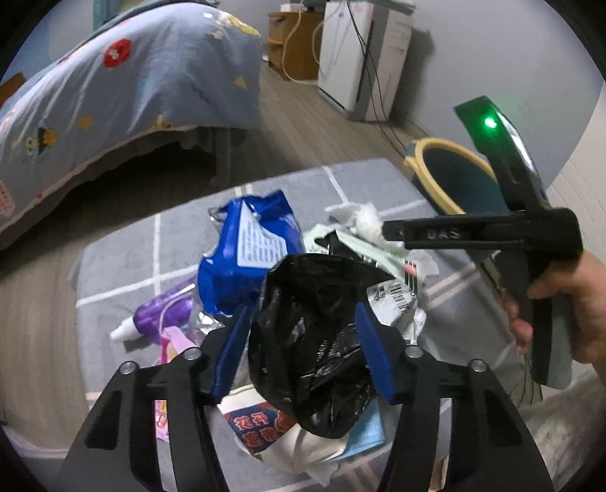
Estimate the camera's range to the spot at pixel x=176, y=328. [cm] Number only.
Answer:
16.2
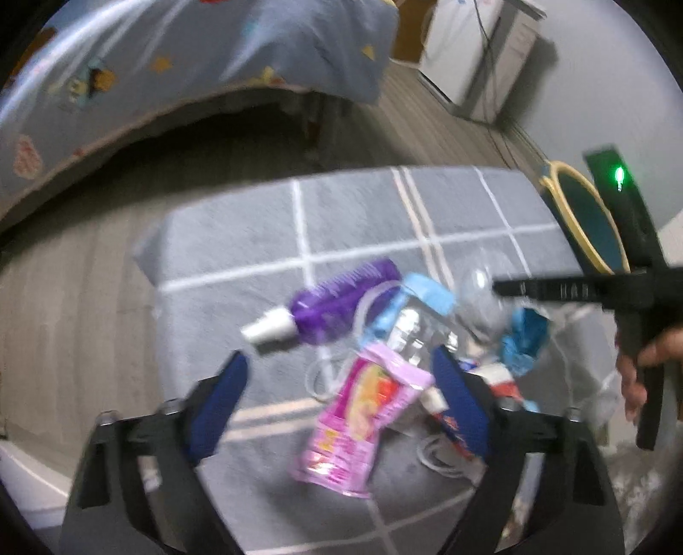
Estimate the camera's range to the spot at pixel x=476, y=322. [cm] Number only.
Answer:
20.2
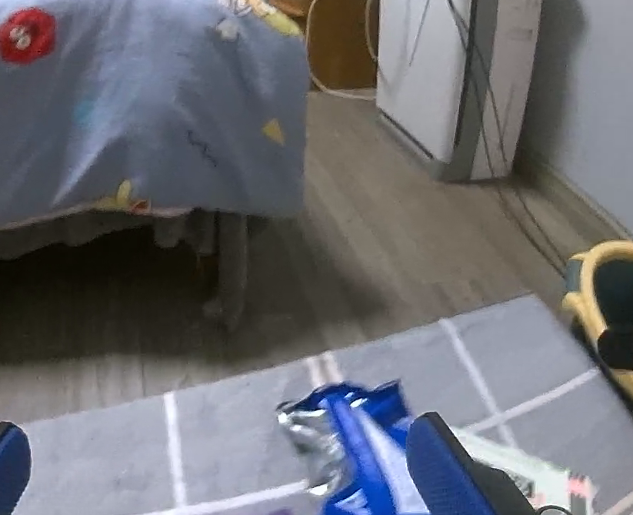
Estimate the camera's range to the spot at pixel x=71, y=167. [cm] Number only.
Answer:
52.2
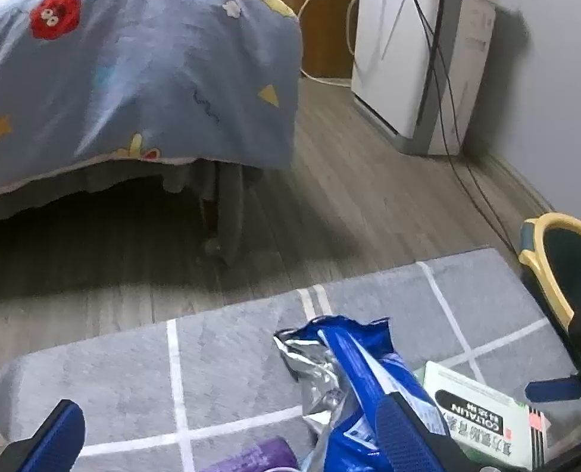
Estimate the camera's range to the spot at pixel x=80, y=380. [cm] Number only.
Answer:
23.6
